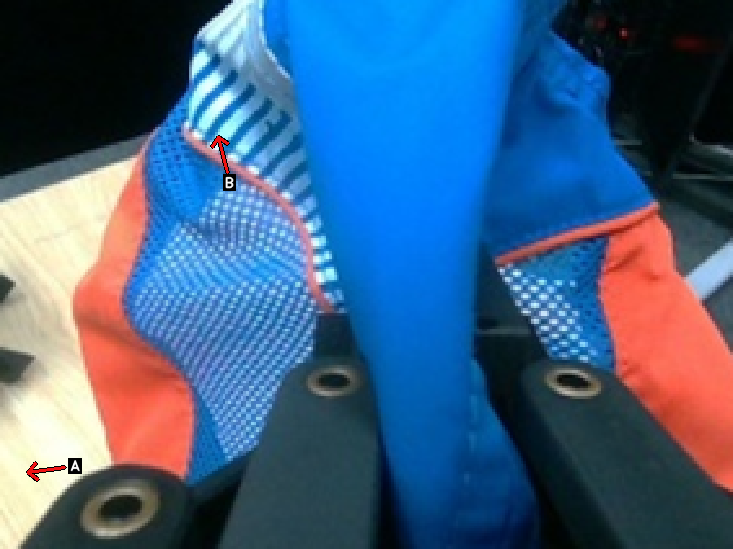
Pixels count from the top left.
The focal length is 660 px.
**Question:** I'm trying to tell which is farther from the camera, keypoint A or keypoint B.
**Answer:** Of keypoint A and keypoint B, the one farther from the camera is keypoint A.

